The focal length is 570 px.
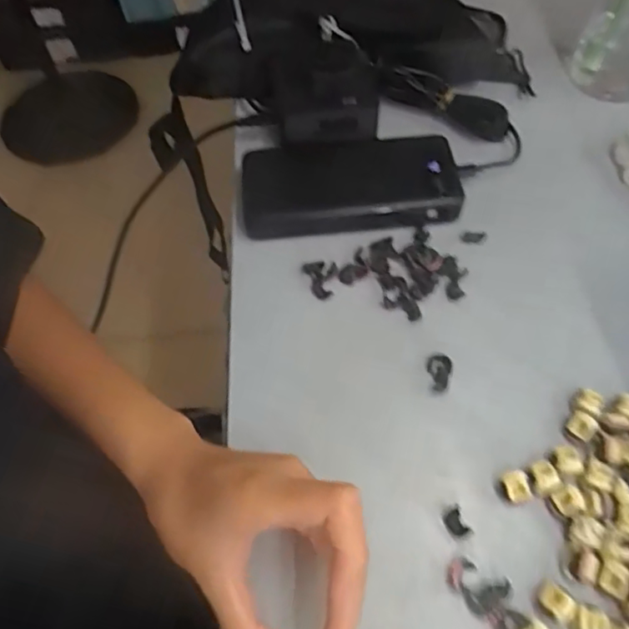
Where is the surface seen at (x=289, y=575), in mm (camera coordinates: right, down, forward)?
(-12, 127, 281)

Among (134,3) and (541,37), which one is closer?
(541,37)

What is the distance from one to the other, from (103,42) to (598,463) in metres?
1.878

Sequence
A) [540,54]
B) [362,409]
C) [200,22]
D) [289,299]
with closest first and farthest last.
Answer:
[362,409] < [289,299] < [200,22] < [540,54]

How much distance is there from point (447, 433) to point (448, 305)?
0.288 ft

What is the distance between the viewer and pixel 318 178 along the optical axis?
0.412 meters

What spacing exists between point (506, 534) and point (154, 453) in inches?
7.41

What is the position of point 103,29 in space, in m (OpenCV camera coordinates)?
(-0.639, -0.865, 1.685)

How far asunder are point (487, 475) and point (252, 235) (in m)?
0.220

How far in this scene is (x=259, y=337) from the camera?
0.362 m

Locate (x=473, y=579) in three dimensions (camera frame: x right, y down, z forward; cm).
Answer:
(8.1, 13.4, 29.1)

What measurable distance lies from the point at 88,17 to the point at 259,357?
1.689 m

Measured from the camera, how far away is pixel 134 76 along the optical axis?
1717mm

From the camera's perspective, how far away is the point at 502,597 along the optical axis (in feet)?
0.937

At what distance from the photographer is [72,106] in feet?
5.331

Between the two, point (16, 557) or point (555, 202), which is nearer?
point (555, 202)

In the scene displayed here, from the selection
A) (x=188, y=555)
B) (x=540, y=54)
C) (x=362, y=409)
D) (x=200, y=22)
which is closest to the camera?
(x=188, y=555)

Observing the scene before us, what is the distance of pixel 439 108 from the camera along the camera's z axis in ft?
1.505

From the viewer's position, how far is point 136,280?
1.175 m

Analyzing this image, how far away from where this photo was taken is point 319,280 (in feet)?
1.265

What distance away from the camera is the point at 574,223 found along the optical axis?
408 millimetres

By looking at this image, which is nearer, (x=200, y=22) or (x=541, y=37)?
(x=200, y=22)

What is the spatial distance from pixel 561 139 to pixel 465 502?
1.016 feet
